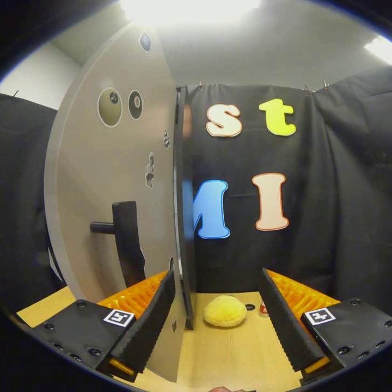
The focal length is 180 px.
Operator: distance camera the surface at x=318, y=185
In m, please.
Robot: It's about 0.687m away.
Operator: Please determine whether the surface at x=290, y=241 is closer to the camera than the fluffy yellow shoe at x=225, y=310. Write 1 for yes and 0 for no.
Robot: 0
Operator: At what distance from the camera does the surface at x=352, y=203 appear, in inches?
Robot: Somewhere near 20.7in.
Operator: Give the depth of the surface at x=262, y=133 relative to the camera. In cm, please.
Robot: 78.1cm or so.
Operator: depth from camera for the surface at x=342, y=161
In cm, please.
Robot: Depth: 57.8cm.
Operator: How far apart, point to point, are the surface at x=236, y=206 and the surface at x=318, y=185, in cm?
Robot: Best guess: 41.2cm.
